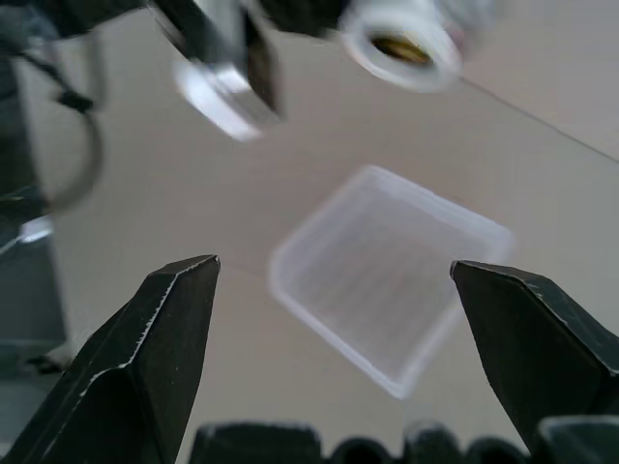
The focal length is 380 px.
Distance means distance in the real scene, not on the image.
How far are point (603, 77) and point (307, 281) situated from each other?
1.051 feet

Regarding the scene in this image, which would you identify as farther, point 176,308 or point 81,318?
point 81,318

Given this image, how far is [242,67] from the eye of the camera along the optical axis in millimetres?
150

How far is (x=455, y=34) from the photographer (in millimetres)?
135

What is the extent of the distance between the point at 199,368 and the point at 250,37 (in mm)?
136

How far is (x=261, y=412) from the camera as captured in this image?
21.5 centimetres

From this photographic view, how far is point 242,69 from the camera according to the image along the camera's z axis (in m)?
0.15

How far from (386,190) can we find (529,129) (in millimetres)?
135

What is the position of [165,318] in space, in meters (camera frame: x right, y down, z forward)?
(-0.025, 0.015, 0.068)

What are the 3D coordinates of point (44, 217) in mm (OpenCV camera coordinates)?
(-233, -13, 338)

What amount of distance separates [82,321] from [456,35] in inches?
11.21

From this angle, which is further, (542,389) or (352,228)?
(352,228)

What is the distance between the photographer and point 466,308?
97 millimetres

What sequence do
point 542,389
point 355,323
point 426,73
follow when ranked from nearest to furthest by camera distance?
point 542,389 → point 426,73 → point 355,323

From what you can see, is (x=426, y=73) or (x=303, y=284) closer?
(x=426, y=73)

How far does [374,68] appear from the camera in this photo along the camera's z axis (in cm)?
15.7

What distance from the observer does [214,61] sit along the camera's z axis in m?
0.14

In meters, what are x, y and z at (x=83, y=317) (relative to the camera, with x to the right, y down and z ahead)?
(-0.159, 0.062, 0.272)

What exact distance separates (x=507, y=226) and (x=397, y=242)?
7.5 cm

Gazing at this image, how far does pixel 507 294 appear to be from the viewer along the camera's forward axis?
79mm

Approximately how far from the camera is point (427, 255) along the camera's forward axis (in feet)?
0.85

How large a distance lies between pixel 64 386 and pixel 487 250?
0.25 meters

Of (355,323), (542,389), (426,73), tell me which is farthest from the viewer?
(355,323)
